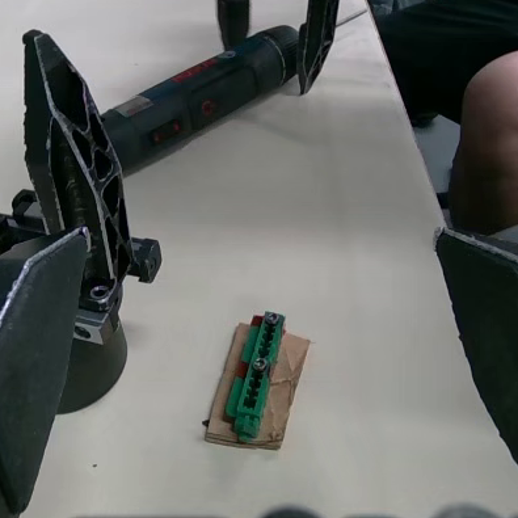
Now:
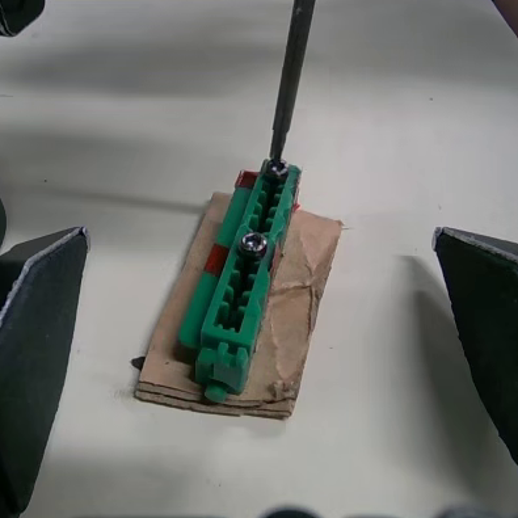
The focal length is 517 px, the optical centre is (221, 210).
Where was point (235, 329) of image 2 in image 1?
[252, 408]
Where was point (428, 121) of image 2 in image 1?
[365, 267]
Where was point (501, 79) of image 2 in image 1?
[416, 231]
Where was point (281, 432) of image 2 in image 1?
[276, 456]
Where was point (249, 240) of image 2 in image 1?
[258, 362]
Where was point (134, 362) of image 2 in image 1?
[204, 423]
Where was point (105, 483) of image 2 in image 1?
[195, 481]
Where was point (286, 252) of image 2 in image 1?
[278, 360]
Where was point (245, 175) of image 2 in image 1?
[256, 317]
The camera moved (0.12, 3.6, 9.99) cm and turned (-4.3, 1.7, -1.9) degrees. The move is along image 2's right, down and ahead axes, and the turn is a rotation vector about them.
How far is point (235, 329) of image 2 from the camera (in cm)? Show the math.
Match in image 1: (252, 408)
Lens distortion: small
With the camera's turn undone = (252, 408) rotated by (4.3, -1.7, 1.9) degrees = (230, 365)
Parallax in y = 365 - 329 = 36 px
Pixels from centre = 365 - 210 = 155 px
Depth = (focal length * move down - pixels from centre * move ahead) / parallax = (517 * 3.6 - 155 * 9.99) / 36 = (1861.2 - 1548.45) / 36 = 312.75 / 36 = 8.7 cm
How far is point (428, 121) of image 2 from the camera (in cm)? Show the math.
Match in image 1: (365, 267)
Lens distortion: small
With the camera's turn undone = (365, 267) rotated by (4.3, -1.7, 1.9) degrees = (347, 232)
Parallax in y = 232 - 121 = 111 px
Pixels from centre = 232 - 210 = 22 px
Depth = (focal length * move down - pixels from centre * move ahead) / parallax = (517 * 3.6 - 22 * 9.99) / 111 = (1861.2 - 219.78) / 111 = 1641.42 / 111 = 14.8 cm
